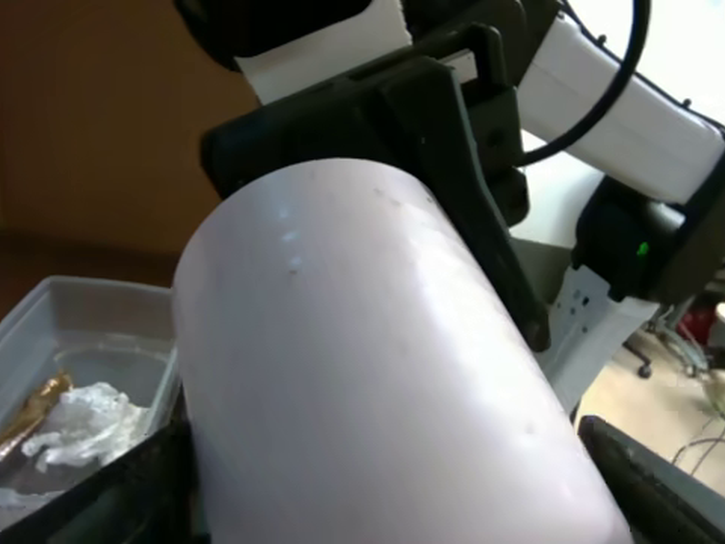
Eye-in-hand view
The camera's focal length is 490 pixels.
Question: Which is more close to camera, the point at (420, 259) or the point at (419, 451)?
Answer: I'd say the point at (419, 451).

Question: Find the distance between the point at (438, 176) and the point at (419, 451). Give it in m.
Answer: It comes to 0.07 meters.

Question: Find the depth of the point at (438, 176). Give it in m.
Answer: Roughly 0.12 meters.

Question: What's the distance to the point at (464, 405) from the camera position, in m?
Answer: Its depth is about 0.07 meters.

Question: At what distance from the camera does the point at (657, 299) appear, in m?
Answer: Depth: 0.35 meters.

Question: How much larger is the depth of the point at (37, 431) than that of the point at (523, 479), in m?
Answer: Something like 0.47 meters.

